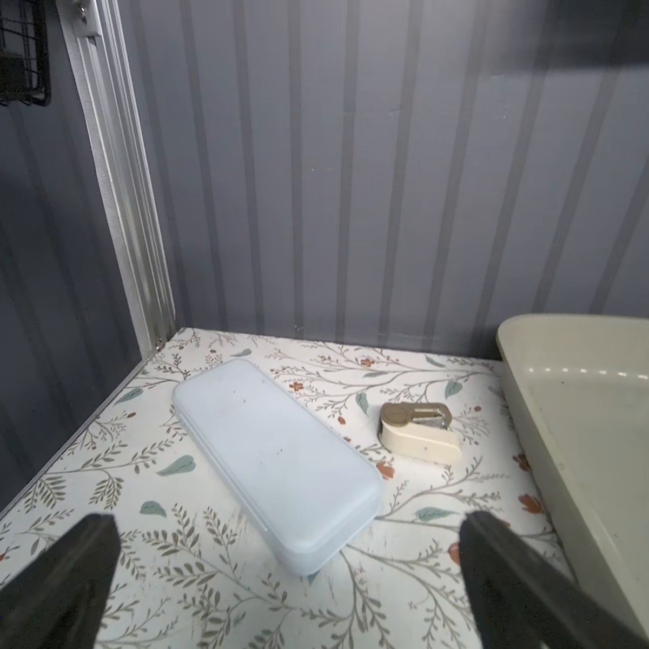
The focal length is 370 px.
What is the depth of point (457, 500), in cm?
27.9
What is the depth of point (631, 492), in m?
0.276
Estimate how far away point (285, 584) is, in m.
0.233
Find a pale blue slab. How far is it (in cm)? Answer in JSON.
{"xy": [270, 455], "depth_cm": 28.2}
